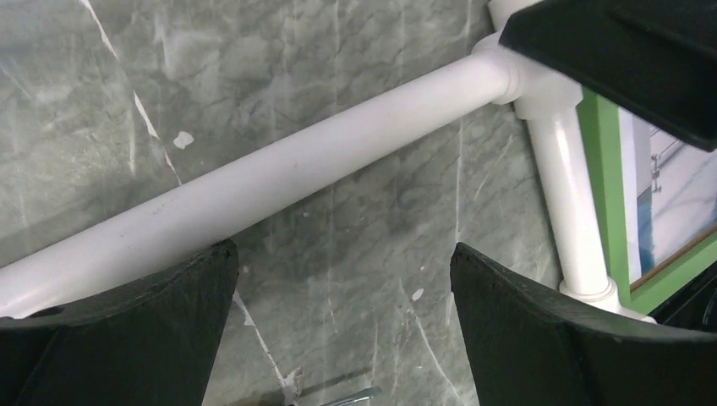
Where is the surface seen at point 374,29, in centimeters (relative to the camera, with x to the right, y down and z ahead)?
(0.8, -8.3, 17.1)

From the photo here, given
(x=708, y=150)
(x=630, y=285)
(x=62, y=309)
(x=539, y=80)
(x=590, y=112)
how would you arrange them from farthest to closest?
(x=630, y=285) > (x=590, y=112) > (x=539, y=80) > (x=708, y=150) > (x=62, y=309)

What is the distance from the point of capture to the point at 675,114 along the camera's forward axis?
0.386 ft

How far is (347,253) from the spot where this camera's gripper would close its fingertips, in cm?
3.5

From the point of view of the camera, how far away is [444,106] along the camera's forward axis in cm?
16.1

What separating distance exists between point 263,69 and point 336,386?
0.528ft

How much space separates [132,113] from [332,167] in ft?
0.256

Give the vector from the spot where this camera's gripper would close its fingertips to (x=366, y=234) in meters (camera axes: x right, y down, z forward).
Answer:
(0.011, -0.003, 0.037)

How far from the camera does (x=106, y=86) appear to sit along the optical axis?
0.431 feet

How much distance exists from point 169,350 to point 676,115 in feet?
0.555

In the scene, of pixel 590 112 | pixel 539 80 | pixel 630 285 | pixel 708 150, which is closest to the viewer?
pixel 708 150

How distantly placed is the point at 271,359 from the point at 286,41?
0.478 feet

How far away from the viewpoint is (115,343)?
0.075m

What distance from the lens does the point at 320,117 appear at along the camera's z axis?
167mm

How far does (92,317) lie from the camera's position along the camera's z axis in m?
0.071

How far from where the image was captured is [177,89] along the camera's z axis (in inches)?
5.55

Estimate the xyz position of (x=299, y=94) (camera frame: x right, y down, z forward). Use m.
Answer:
(-0.026, -0.049, 0.161)

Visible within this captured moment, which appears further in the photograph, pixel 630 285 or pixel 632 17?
pixel 630 285

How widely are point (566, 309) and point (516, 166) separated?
0.159 m

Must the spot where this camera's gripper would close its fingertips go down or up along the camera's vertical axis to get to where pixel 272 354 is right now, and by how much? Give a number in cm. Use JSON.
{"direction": "down", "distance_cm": 5.4}

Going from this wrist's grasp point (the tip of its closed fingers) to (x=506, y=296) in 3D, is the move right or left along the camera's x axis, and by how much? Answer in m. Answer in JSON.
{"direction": "right", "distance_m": 0.044}

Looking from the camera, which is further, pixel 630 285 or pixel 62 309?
pixel 630 285

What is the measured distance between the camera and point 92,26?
0.127 m

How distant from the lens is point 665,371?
1.93 inches

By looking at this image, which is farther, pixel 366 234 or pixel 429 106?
pixel 366 234

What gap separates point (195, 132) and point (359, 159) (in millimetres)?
67

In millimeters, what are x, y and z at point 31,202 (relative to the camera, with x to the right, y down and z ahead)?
(-115, -1, 127)
